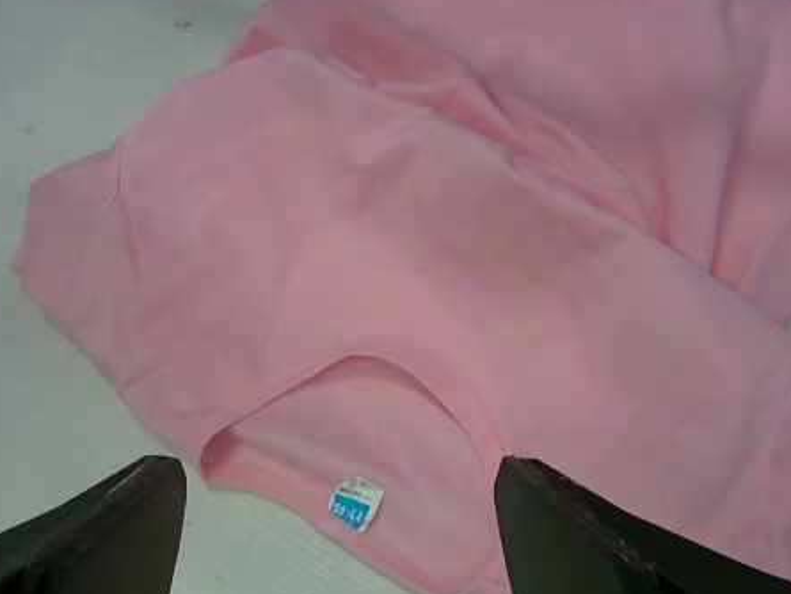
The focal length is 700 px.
How far away from the viewer does the small white label at pixel (x=356, y=500) sit? 37.3 cm
is the small white label at pixel (x=356, y=500) over 1 cm wide Yep
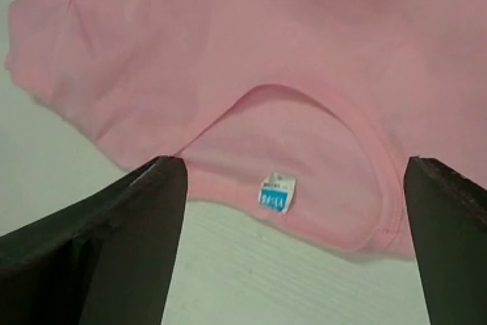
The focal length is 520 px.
How far away from the viewer does the small white label at pixel (x=278, y=187) sit? 37.3 cm
